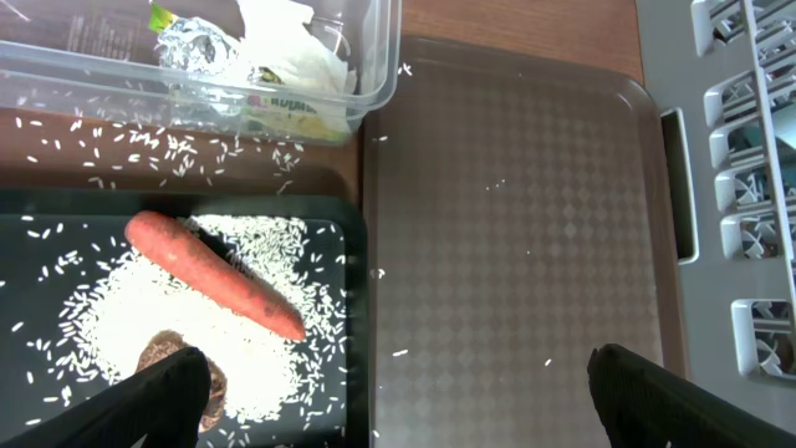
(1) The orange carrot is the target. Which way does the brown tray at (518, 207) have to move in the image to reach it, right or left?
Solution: left
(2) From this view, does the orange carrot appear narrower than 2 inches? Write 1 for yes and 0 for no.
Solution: 1
